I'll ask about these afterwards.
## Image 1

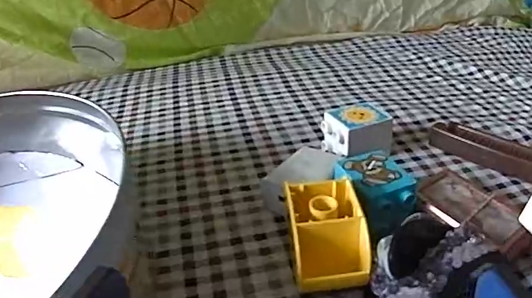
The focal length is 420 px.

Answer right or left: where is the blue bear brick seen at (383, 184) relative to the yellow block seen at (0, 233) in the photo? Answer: right
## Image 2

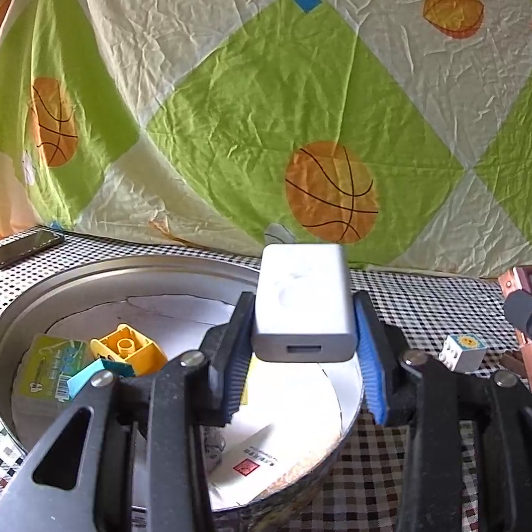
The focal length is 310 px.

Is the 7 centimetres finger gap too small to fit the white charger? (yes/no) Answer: no
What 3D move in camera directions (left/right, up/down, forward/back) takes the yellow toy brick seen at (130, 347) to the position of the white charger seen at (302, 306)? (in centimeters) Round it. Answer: 13 centimetres to the right; 6 centimetres up; 8 centimetres back
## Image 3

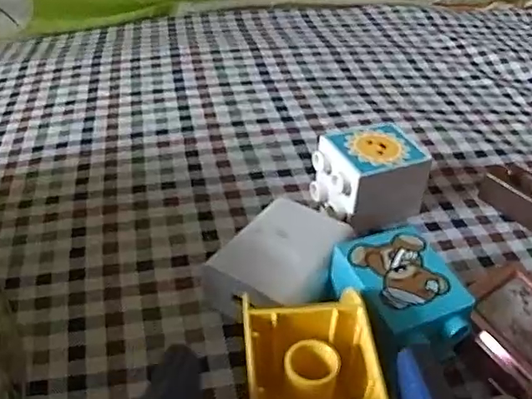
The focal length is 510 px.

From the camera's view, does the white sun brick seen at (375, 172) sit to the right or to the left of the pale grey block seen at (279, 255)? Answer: right
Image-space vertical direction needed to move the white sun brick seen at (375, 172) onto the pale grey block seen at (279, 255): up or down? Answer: down
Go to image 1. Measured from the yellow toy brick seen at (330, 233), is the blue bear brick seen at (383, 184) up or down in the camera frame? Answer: up
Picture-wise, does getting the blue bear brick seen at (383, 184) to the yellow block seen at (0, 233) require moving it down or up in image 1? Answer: down
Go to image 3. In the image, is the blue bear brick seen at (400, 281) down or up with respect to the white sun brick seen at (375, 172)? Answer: down
